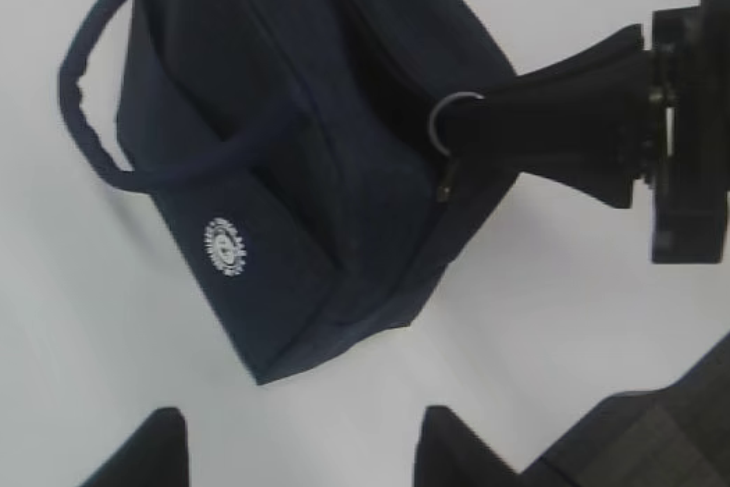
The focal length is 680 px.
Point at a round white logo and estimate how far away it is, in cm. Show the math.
Location: (224, 245)
Edges: (212, 221), (239, 273)
Apparent size = √((239 - 212)² + (273 - 221)²) = 59 px
Actual size ≈ 3.2 cm
Depth = focal length · actual size / apparent size = 680 · 3.2 / 59 = 36.9 cm
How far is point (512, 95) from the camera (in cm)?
29.2
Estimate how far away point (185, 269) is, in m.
0.454
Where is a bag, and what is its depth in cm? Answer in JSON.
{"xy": [285, 82], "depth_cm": 28.5}
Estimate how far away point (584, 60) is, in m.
0.282
